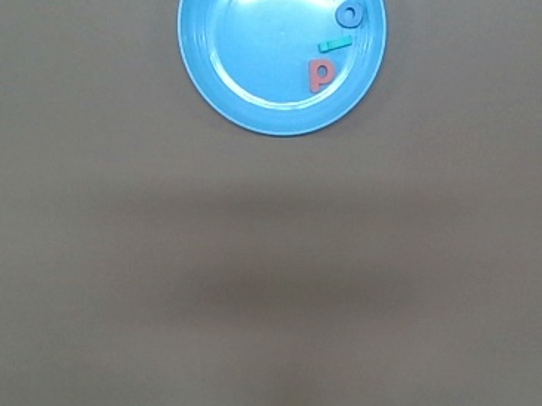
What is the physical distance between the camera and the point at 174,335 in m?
0.657

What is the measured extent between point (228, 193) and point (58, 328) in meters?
0.253

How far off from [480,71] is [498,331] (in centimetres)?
29.2

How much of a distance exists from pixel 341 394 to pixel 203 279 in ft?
0.701

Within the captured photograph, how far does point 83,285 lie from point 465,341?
437 millimetres

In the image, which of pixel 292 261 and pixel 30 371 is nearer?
pixel 292 261

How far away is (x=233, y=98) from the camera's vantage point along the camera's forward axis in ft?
1.904

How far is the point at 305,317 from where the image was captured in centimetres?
64.5

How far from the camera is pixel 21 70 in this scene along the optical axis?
1.947 feet

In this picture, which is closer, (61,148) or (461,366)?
(61,148)

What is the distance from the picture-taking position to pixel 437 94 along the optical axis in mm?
579

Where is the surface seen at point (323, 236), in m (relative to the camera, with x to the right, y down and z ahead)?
(0.058, 0.036, 0.621)

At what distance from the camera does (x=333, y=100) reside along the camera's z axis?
0.574 m

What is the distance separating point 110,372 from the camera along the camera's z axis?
0.673m

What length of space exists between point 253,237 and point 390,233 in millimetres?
148

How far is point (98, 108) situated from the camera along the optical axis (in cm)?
59.9

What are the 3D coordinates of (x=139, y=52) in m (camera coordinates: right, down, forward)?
(-0.129, -0.149, 0.584)

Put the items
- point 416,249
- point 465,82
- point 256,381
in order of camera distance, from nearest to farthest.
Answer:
point 465,82 → point 416,249 → point 256,381

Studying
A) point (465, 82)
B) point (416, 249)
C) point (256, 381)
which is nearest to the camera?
point (465, 82)

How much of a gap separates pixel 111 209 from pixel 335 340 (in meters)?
0.286

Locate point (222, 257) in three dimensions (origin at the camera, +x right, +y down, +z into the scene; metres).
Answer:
(-0.052, 0.059, 0.631)

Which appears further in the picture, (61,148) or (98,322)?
(98,322)

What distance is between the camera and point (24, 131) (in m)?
0.608
